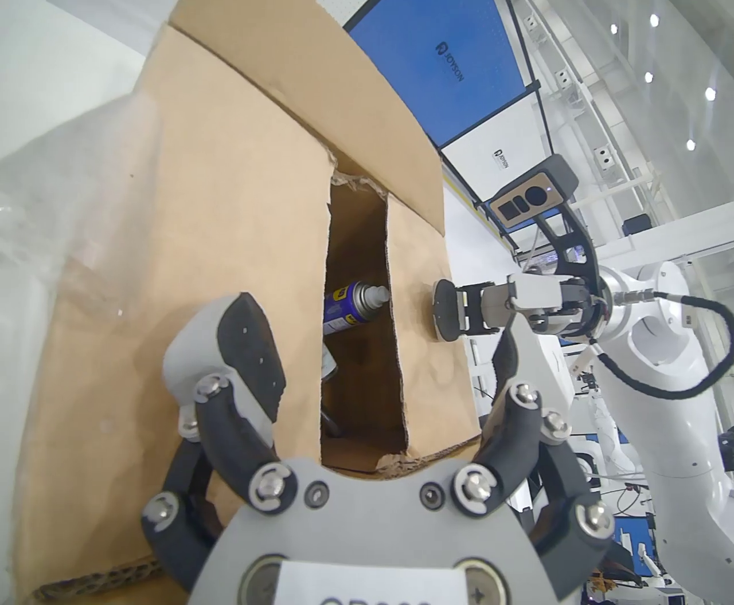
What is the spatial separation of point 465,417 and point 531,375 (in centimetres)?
19.7

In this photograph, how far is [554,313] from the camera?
0.21 meters

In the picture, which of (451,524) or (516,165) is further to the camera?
(516,165)

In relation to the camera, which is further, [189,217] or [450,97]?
[450,97]

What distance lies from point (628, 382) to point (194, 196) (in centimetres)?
39.1

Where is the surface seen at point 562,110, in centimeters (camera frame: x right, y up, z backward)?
(339.6, 347.5, -467.5)

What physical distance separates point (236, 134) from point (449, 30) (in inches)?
103.23

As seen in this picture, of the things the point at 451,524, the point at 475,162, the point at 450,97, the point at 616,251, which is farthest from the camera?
the point at 616,251

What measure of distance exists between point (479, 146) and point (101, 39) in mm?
3418

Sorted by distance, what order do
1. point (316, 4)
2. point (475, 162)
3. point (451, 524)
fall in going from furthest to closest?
point (475, 162)
point (316, 4)
point (451, 524)

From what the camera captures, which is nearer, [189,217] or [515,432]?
[515,432]

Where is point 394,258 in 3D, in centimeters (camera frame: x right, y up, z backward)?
(1.9, 4.0, -24.6)

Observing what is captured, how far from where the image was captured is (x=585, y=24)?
13.127ft

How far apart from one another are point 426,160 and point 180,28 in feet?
0.85

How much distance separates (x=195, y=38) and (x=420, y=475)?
219 mm

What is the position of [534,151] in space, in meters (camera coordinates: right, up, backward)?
(1.860, 1.762, -3.096)

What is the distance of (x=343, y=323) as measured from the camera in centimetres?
29.5

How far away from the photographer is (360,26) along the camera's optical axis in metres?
1.78

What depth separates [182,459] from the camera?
7.3 cm

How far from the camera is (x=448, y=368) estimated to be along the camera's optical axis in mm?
265

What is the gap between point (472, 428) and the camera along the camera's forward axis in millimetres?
268

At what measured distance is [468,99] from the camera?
243.2cm

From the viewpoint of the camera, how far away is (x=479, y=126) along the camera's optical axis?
106.96 inches
